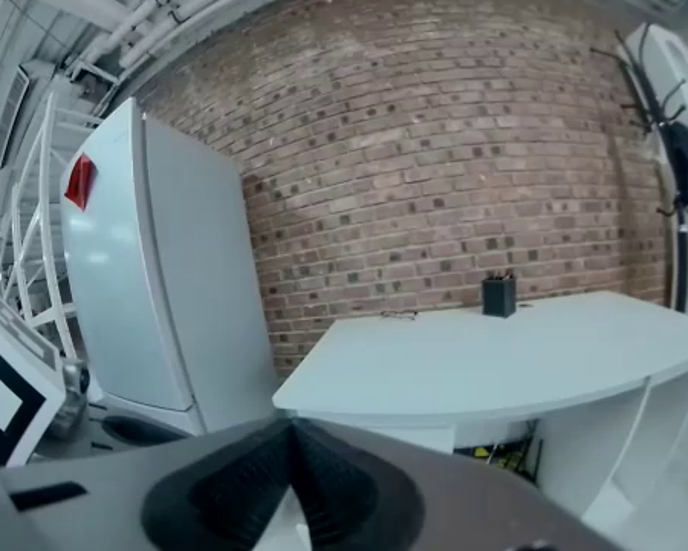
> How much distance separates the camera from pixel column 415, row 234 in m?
Close to 0.899 m.
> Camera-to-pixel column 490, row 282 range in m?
Close to 0.718 m.
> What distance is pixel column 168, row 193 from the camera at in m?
Approximately 0.496 m.
